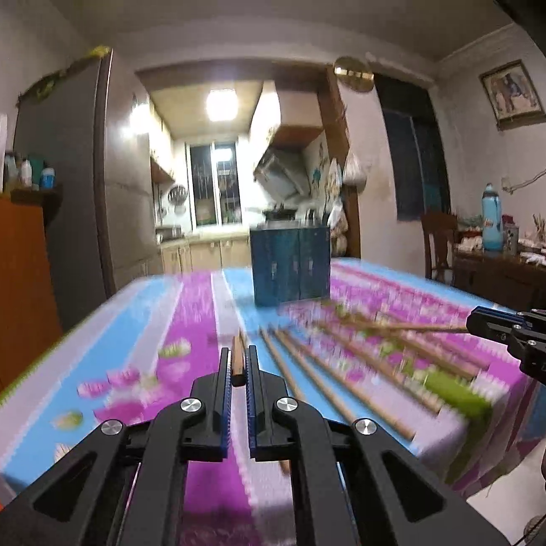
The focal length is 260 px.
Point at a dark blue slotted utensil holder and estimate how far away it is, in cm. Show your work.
Pixel: (290, 264)
Edges: (251, 267), (330, 261)
Apparent span = √((330 - 251)² + (267 - 261)²) = 79 px
Actual span ≈ 14.2 cm
Distance from the camera = focal length · actual span / apparent span = 260 · 14.2 / 79 = 46.7 cm
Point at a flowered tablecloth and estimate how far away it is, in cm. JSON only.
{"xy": [137, 336], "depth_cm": 36.6}
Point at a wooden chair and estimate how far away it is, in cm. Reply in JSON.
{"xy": [439, 247], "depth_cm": 161.5}
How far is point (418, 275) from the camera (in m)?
1.719
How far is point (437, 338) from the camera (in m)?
0.252
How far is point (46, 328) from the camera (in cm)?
77.8
